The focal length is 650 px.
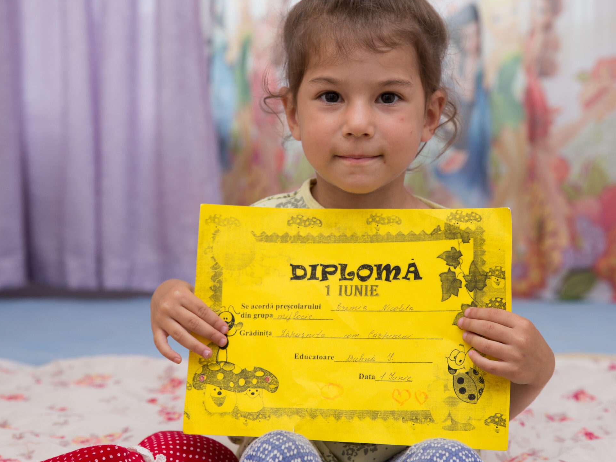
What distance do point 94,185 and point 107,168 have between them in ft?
0.26

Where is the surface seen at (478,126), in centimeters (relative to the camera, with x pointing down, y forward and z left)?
(-33, 202, -54)

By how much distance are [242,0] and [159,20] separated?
10.6 inches

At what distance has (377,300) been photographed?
725mm

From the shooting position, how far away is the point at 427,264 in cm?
73

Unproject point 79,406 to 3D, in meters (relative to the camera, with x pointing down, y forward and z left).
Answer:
(0.30, 1.14, 0.39)

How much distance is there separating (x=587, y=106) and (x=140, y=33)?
141 cm

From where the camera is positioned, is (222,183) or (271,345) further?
(222,183)

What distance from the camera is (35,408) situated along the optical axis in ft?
3.68

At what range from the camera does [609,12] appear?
1929 millimetres

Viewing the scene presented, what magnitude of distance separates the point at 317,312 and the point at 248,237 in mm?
119

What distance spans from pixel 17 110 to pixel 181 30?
599 mm

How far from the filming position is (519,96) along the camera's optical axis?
1.99 meters

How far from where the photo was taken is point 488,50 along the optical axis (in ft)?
6.56

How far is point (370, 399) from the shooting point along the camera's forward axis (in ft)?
2.31

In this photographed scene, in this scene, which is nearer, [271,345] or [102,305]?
[271,345]

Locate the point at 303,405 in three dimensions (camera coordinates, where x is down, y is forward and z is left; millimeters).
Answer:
(187, 708, 4)

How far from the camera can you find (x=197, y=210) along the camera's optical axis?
2.10m

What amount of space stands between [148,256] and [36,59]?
29.0 inches

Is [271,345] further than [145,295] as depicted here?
No

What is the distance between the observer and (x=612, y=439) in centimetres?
94
